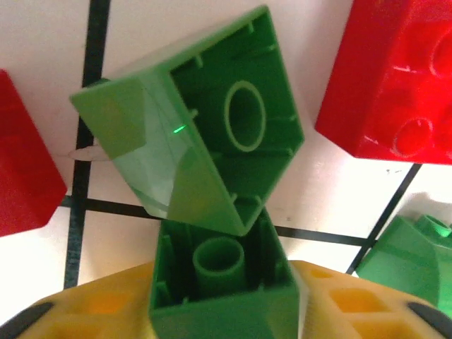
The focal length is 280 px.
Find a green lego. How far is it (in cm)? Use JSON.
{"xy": [227, 98], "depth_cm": 4.8}
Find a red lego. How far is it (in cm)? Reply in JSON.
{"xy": [386, 109], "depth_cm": 5.8}
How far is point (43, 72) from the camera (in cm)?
6.0
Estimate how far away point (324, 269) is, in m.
0.083
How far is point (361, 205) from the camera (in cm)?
9.5
